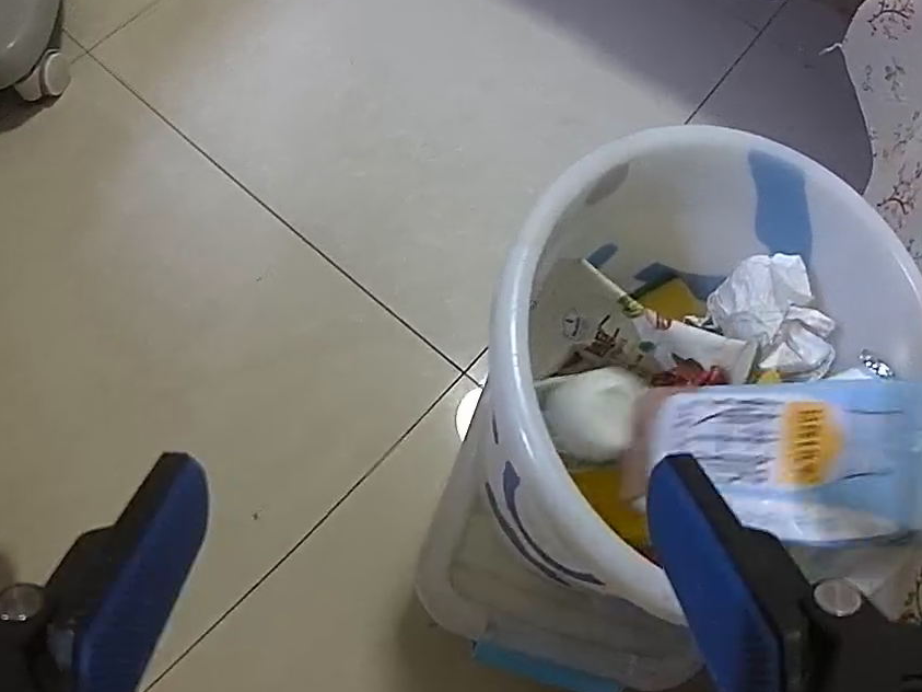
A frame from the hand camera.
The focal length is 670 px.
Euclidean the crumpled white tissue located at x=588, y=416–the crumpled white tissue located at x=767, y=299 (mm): 93
